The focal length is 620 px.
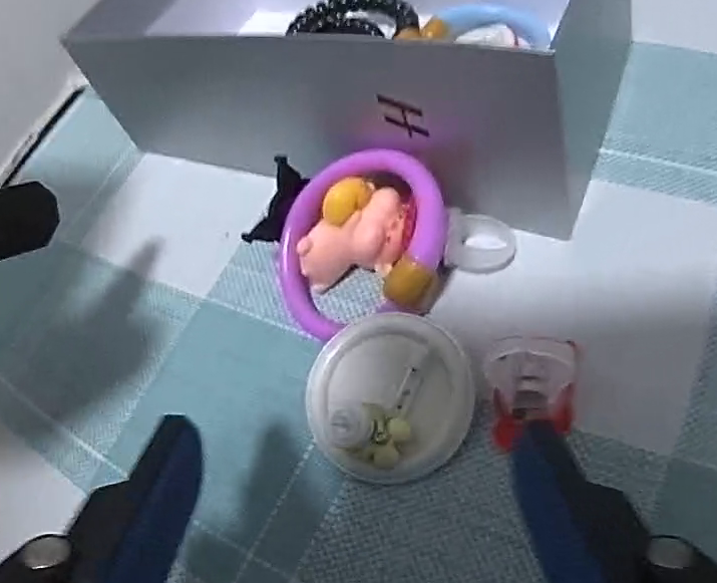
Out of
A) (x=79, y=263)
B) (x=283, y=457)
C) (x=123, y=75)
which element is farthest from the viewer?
(x=79, y=263)

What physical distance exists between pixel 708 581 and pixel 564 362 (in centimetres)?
7.5

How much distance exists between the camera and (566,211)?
0.502 feet

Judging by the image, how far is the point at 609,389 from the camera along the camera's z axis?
0.14 metres

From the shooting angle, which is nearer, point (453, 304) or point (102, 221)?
point (453, 304)

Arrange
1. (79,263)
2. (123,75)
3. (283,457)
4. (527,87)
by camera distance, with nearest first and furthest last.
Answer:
(527,87) → (283,457) → (123,75) → (79,263)

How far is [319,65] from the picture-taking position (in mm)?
148

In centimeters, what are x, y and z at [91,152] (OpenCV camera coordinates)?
(-12.1, -6.2, 25.7)

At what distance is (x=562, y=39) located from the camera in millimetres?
117

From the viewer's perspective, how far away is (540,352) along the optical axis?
0.14 meters

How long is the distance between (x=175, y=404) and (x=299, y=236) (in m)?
0.06

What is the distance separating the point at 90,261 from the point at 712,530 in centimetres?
21.6

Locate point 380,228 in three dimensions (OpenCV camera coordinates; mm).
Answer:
(6, -17, 162)

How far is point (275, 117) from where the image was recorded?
7.01 inches

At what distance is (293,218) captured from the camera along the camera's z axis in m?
0.17

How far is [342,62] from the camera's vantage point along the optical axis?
0.14 meters

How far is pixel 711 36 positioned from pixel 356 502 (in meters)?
0.20

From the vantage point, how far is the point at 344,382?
15.2cm

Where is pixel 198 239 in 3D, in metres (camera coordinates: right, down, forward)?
(-0.055, -0.018, 0.206)

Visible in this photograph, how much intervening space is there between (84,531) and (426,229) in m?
0.10

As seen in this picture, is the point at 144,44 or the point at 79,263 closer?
the point at 144,44

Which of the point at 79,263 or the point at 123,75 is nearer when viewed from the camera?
the point at 123,75

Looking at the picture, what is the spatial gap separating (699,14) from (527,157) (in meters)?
0.13
